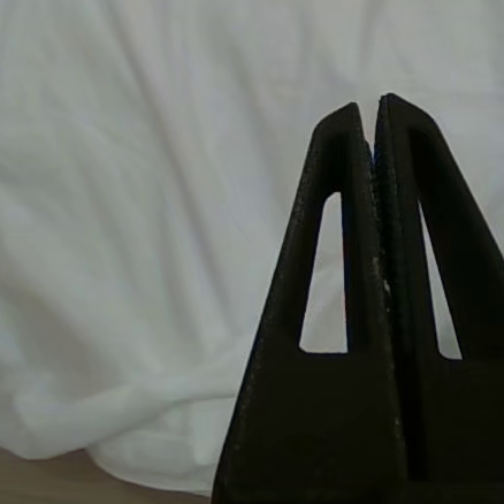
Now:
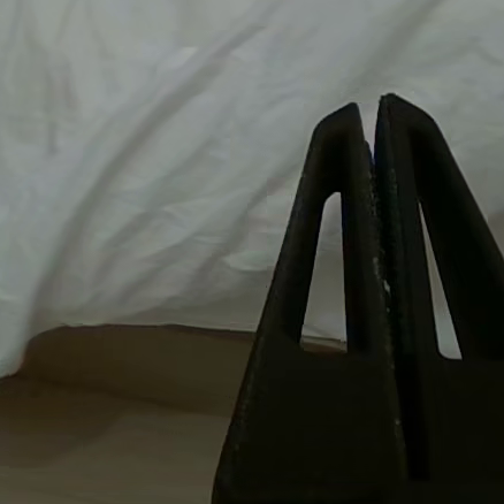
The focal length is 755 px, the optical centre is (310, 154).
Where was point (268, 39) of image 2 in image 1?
out of view
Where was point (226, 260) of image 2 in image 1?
out of view
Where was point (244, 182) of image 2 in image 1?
out of view
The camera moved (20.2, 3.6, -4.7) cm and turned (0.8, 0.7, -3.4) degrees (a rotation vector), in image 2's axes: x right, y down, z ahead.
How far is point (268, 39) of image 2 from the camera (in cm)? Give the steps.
Same point in image 1: out of view, so can't triangulate
Depth by eye ~ 38.5 cm
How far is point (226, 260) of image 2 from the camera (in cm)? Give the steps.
Same point in image 1: out of view, so can't triangulate
Depth by eye ~ 41.9 cm
